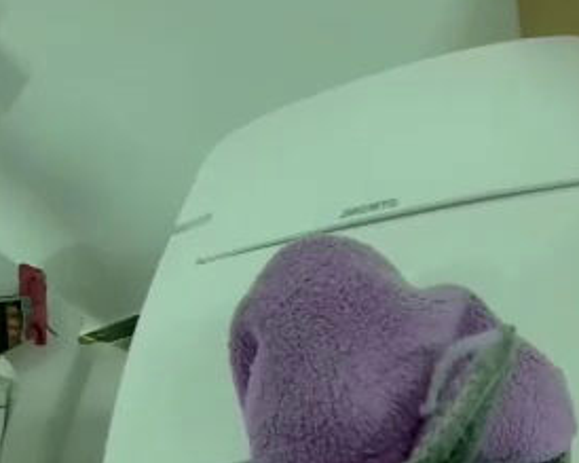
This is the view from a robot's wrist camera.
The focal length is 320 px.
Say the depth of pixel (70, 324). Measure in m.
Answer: Approximately 0.729 m.
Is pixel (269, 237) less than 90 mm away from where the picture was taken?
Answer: no
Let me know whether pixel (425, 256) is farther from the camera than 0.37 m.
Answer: no
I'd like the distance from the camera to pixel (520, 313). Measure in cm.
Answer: It's roughly 10.5 cm from the lens.
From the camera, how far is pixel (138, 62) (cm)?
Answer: About 50.9 cm from the camera.
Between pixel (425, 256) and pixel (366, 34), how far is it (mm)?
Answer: Estimated: 427 mm.
